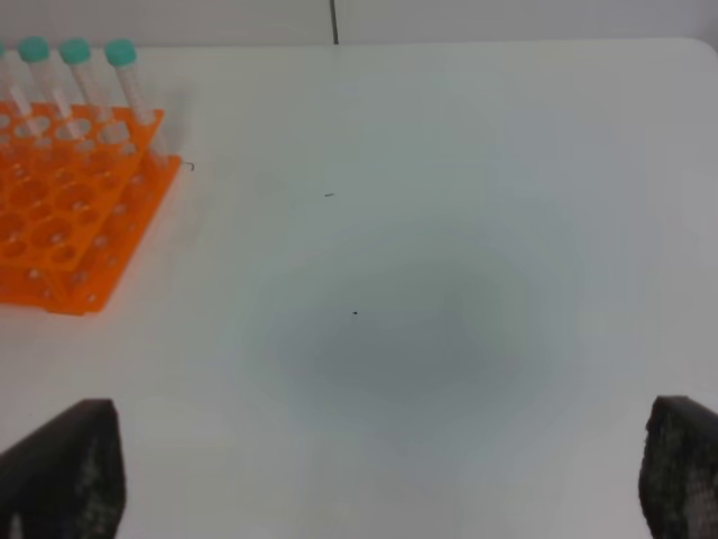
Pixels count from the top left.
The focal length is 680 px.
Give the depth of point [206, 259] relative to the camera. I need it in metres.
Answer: 0.384 metres
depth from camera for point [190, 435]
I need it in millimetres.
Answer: 314 millimetres
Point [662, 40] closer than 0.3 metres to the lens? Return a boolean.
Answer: False
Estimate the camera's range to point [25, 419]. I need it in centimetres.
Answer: 31.9 centimetres
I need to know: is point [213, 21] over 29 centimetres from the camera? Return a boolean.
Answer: True
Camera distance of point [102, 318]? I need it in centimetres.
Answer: 35.7 centimetres
